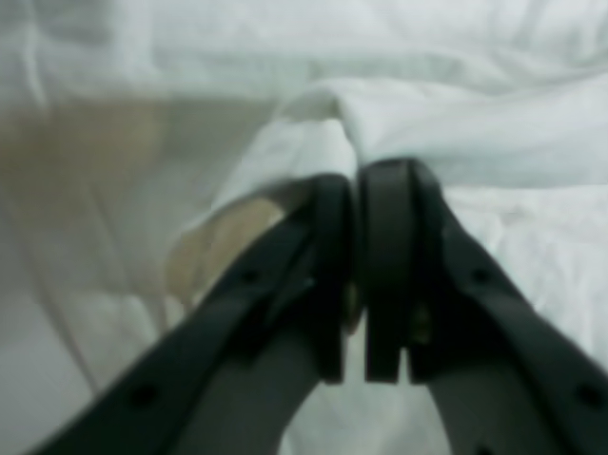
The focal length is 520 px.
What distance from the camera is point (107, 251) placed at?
17.2 cm

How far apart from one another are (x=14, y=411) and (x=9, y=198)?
6.8cm

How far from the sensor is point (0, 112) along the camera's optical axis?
0.532 ft

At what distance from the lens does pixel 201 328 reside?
3.02 inches

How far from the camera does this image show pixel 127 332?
0.574 ft

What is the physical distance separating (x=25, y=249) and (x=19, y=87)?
4.9cm

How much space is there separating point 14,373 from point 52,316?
0.070 feet

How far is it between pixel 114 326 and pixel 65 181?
48 mm

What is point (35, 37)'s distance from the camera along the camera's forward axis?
0.161 m

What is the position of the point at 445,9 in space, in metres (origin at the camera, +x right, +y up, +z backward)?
(0.051, 0.079, -0.181)

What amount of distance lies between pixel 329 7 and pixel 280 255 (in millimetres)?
114

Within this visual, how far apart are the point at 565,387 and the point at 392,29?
148mm

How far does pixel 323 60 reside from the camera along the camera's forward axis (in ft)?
0.569

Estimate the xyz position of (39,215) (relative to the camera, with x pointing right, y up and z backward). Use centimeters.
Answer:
(-8.0, 0.4, -17.2)

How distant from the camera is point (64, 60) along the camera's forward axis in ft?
0.521

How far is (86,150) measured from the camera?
0.547 ft

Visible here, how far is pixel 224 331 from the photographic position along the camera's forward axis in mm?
75

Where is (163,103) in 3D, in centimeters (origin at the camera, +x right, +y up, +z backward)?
(-4.2, 3.8, -16.4)
